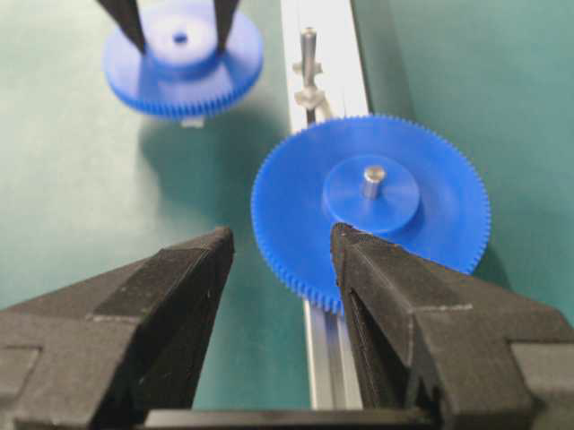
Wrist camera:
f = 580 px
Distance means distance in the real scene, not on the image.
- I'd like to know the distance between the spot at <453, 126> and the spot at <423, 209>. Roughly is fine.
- ~5 inches.
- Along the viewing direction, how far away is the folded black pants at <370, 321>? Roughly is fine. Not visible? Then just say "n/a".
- n/a
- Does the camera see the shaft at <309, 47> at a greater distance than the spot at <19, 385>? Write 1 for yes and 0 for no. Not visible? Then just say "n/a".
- 1.
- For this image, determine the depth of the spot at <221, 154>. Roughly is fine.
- ~17 inches.
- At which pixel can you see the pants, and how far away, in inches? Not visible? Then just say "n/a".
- n/a
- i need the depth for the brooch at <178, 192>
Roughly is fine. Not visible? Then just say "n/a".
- n/a
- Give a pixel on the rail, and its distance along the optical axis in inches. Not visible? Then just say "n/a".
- <334, 359>, 13 inches
